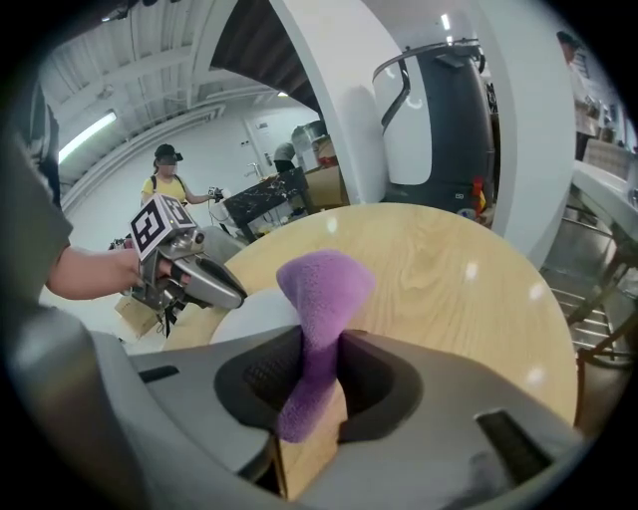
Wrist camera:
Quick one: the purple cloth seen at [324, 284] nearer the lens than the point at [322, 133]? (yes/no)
Yes.
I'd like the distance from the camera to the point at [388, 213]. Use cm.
Roughly 30 centimetres.
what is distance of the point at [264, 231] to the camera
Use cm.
Roughly 144 centimetres.
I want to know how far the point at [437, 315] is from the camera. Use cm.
Roughly 12 centimetres.
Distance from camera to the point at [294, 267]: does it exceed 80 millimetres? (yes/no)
Yes.
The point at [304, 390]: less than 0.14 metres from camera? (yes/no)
Yes.
